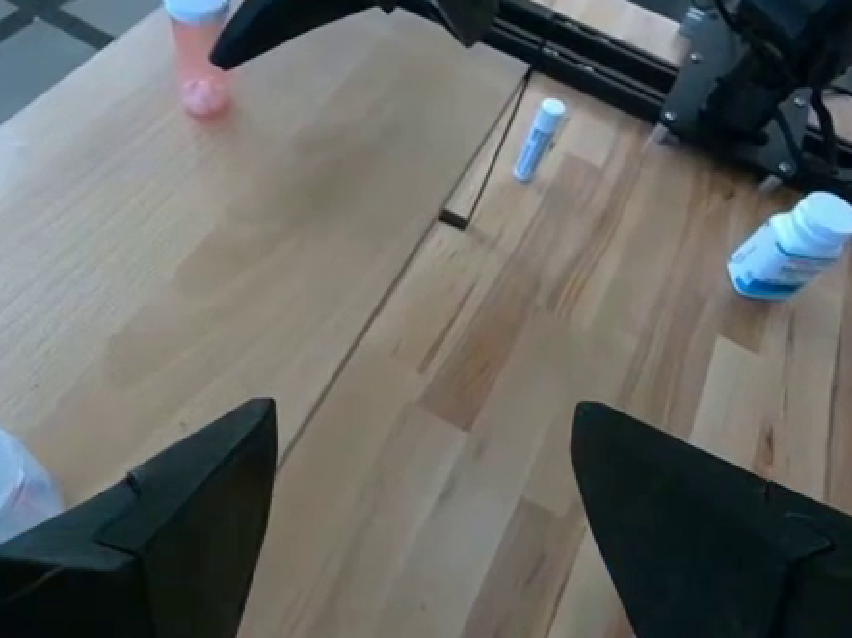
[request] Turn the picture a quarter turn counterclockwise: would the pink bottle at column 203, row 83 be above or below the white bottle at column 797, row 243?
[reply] below
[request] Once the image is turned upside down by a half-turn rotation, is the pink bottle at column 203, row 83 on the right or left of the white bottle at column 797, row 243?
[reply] right
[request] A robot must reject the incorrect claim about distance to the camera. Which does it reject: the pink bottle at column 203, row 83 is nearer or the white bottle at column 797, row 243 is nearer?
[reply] the white bottle is nearer
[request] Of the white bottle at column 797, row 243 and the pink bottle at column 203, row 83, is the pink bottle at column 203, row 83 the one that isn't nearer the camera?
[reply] no
